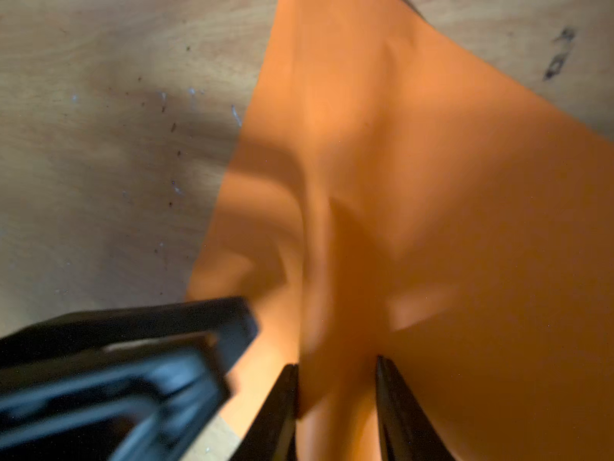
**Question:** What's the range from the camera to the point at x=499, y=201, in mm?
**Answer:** 73

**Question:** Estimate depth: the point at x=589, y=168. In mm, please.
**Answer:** 63

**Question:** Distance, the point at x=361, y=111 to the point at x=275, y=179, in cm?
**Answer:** 4.3

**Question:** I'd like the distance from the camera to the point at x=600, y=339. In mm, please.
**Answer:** 63

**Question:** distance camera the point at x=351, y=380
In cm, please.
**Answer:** 8.5

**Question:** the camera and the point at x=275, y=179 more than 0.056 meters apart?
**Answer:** Yep

